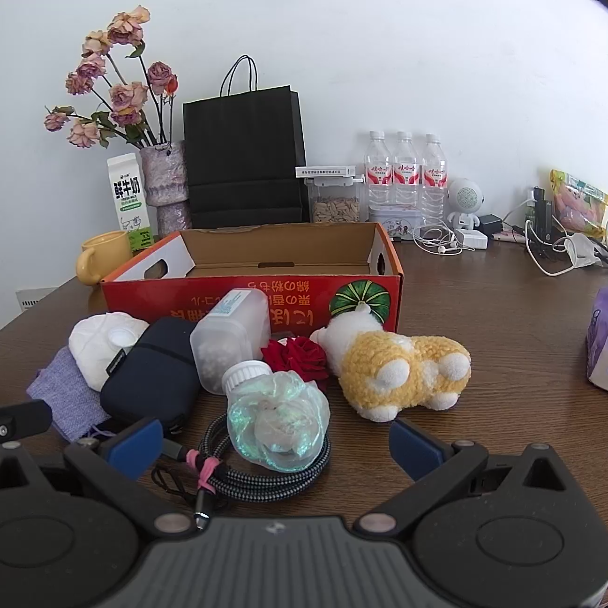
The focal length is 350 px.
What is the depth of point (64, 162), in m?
0.84
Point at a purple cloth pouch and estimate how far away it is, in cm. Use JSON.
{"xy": [65, 399], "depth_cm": 24.7}
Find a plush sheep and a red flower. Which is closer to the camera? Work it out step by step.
Plush sheep: pixel (397, 366), depth: about 21.8 cm
Red flower: pixel (300, 356), depth: about 27.3 cm
Compare the depths: 21.8 < 27.3
Answer: plush sheep
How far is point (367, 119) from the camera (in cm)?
65.1
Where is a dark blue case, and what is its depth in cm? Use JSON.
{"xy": [149, 375], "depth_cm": 26.3}
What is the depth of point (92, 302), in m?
0.51
